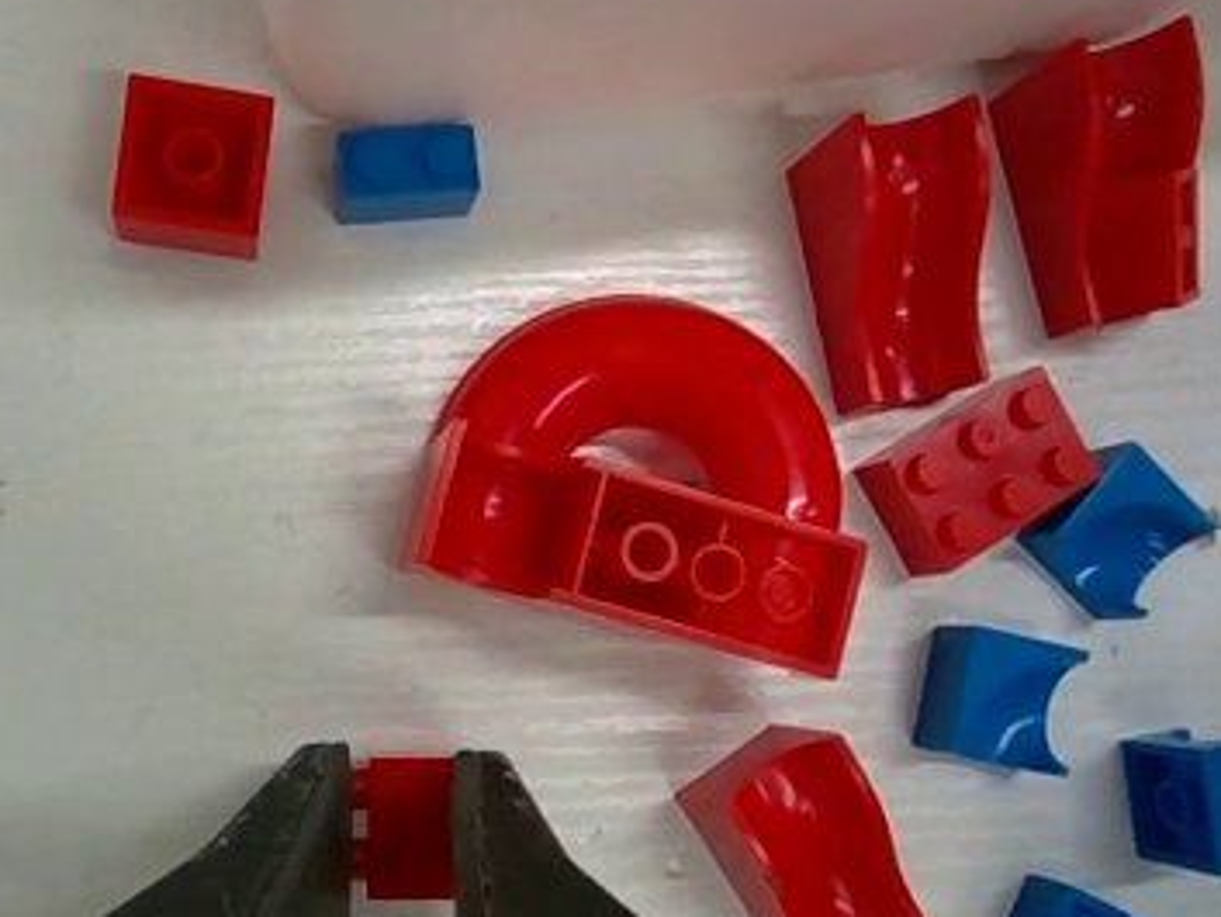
Q1. Sweeping sideways from the photo's centre, which direction gets you to the small red lego brick at [195, 143] before you hit the edge, left or right?
a: right
b: left
A1. b: left

Q2. If the frame stays fixed, which way must the picture move to put the small red lego brick at [195, 143] in the centre, left or right?
a: right
b: left
A2. a: right

